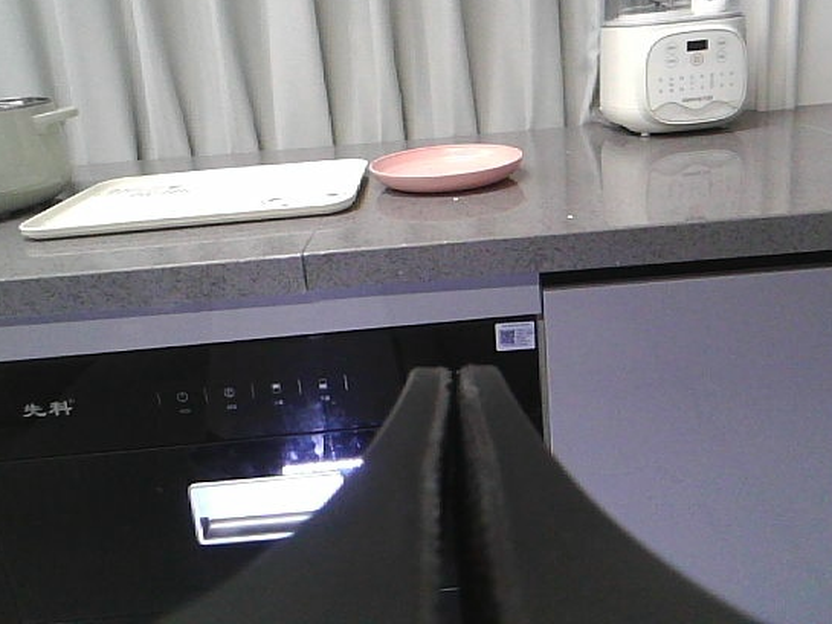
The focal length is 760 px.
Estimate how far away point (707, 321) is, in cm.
76.7
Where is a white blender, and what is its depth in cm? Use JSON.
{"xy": [672, 48], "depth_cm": 110.2}
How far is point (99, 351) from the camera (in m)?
0.764
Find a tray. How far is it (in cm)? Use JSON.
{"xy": [328, 192], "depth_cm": 94.9}
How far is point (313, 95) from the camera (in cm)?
131.7
